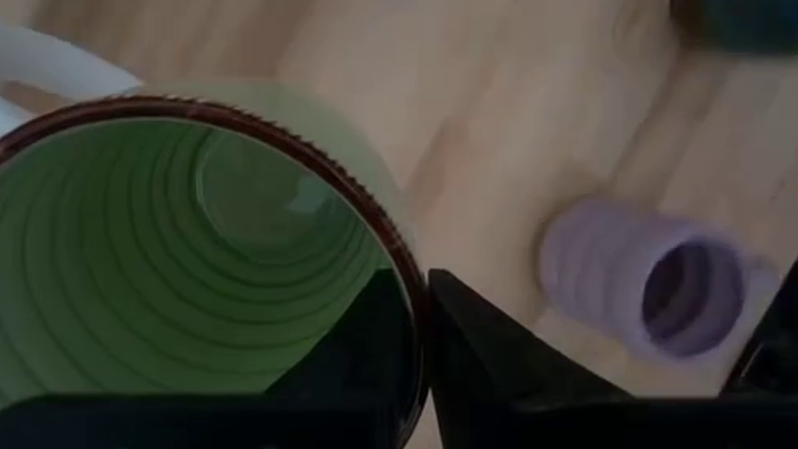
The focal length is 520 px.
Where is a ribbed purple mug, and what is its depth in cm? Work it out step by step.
Position in the image: (612, 248)
Edges: (614, 336), (681, 218)
Apparent span = sqrt((681 - 614)^2 + (336 - 218)^2) = 136 px
Actual span ≈ 7.7 cm
Depth = focal length * actual span / apparent span = 520 * 7.7 / 136 = 29.4 cm
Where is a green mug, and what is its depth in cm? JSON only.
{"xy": [164, 232], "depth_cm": 14.1}
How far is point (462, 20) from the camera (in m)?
0.34
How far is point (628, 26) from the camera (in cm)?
36.9
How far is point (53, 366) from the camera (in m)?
0.11
